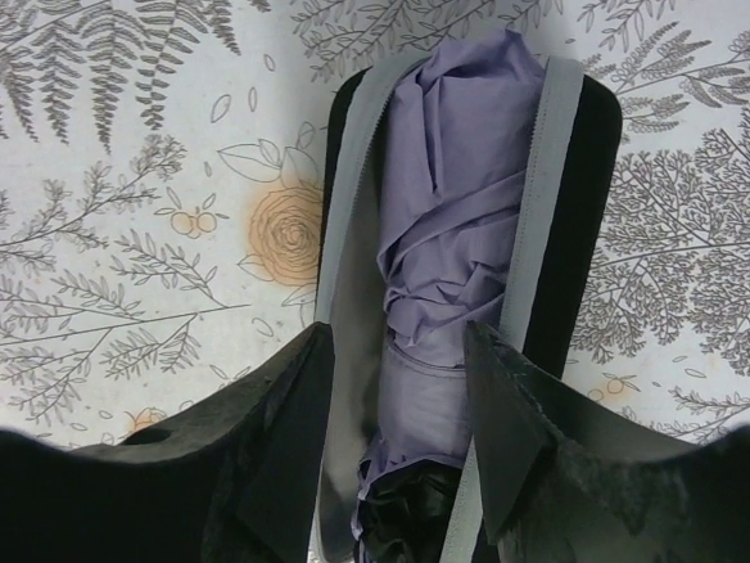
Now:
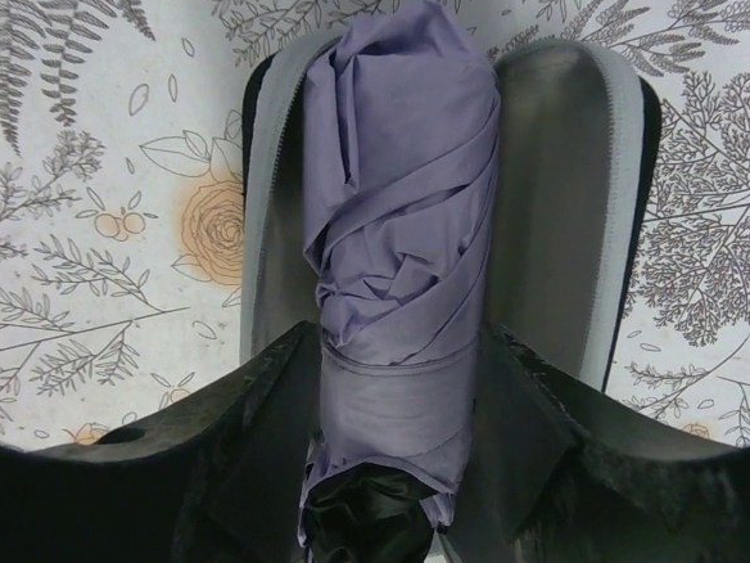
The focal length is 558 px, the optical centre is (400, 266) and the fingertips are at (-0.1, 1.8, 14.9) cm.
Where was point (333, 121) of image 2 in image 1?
[420, 135]
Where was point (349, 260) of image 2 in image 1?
[423, 266]
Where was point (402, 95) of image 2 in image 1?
[483, 115]
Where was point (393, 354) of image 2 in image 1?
[458, 356]
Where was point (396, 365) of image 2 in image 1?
[460, 368]
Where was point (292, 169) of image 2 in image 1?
[373, 178]
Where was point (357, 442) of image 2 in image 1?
[418, 440]
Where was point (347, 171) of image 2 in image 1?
[434, 182]
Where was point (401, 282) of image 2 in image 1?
[471, 288]
